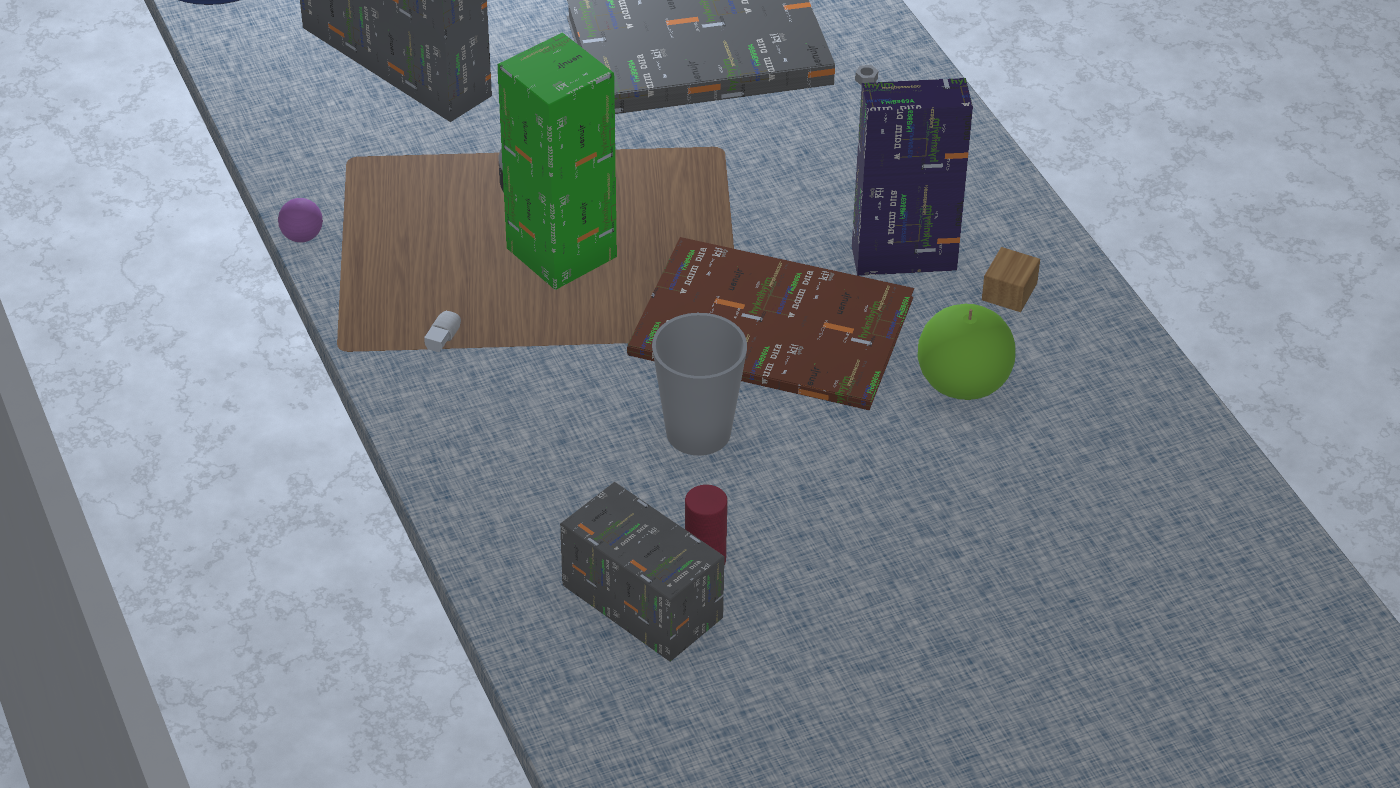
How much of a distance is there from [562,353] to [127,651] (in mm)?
954

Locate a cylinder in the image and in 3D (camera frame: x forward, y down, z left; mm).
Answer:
[707, 516], at (2263, 96, -6)

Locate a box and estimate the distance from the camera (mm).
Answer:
(911, 175), 2488 mm

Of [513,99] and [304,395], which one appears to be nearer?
[513,99]

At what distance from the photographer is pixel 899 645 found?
7.421 feet

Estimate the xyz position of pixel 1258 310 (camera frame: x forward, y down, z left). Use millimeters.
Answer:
(3460, -100, -670)

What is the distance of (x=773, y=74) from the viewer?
273.3 centimetres

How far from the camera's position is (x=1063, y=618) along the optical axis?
2.283 m

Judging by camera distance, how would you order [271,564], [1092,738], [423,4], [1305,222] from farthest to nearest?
[1305,222], [271,564], [423,4], [1092,738]

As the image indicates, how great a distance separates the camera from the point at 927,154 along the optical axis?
8.114 ft

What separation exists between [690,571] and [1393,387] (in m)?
1.420

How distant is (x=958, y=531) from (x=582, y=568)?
31.5 centimetres

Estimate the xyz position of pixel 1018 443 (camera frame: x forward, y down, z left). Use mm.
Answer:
(2420, 42, -267)

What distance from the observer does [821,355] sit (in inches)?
97.53

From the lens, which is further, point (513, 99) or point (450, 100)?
point (450, 100)

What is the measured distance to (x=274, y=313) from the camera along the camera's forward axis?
11.287 feet

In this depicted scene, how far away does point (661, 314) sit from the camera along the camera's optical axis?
2512 mm

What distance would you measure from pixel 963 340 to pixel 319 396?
1.147 m

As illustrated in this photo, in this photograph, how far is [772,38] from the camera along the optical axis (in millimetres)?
2768
